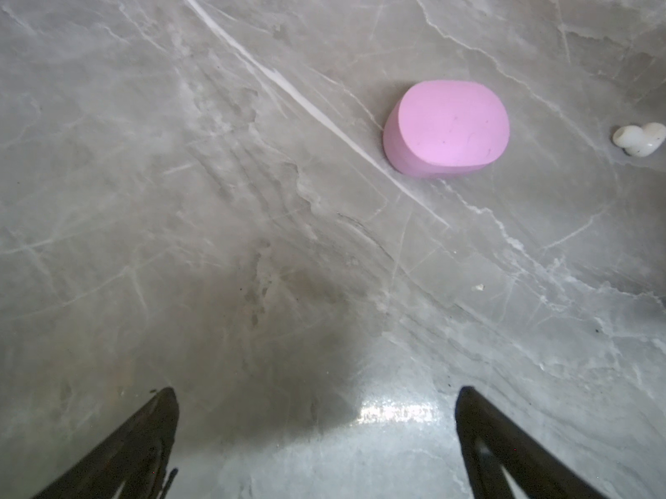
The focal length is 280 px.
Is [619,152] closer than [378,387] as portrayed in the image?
No

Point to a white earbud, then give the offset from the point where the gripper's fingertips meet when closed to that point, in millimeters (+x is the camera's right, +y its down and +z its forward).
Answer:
[640,139], offset (194, -113, 89)

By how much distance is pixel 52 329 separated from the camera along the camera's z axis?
111mm

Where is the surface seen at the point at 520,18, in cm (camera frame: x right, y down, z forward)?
(11.8, -13.7, 18.5)

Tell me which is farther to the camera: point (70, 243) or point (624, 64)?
point (624, 64)

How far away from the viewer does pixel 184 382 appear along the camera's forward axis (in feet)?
0.40

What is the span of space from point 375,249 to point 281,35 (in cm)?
11.7

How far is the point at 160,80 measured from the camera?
0.13 meters

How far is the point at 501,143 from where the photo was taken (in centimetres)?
14.2

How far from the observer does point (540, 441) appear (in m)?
0.16

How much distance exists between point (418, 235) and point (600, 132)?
5.72 inches

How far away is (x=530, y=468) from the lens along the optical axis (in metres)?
0.07

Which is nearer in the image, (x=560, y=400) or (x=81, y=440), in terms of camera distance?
(x=81, y=440)

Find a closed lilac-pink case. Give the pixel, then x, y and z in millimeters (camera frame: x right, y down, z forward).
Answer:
(446, 129), at (52, -53, 134)

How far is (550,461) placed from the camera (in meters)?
0.07

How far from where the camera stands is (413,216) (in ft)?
0.51

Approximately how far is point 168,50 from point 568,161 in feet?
0.77

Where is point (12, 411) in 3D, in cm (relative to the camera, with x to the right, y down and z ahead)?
(-13.0, 6.1, 10.5)

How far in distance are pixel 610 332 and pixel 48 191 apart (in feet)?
1.00
